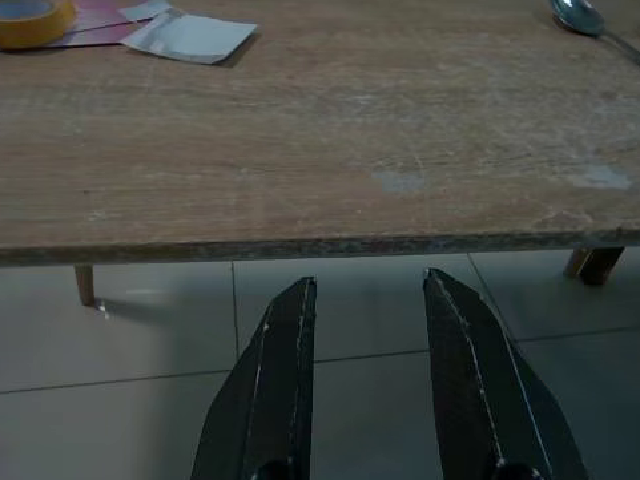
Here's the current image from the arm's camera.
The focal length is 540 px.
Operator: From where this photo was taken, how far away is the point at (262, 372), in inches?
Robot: 3.1
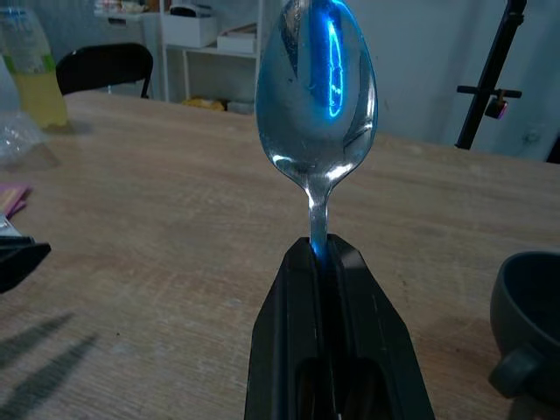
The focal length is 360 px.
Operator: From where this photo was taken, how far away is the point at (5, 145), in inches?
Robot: 16.9
